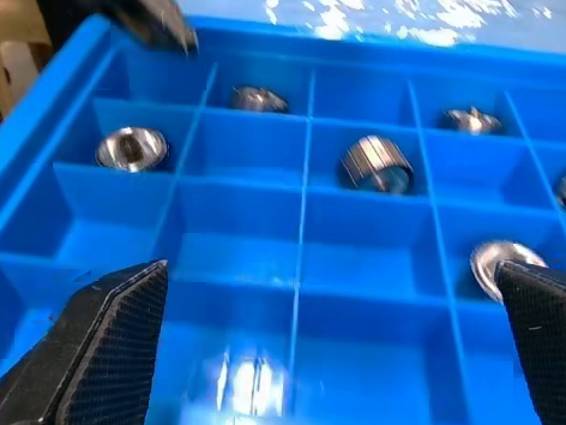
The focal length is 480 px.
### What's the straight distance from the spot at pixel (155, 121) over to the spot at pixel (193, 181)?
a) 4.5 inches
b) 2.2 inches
b)

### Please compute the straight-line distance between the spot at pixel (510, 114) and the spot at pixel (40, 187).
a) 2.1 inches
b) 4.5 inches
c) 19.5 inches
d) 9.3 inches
d)

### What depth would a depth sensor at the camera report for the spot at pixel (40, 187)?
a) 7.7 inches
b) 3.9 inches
a)

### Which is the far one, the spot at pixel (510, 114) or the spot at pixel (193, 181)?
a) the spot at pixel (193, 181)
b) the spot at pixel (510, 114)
b)

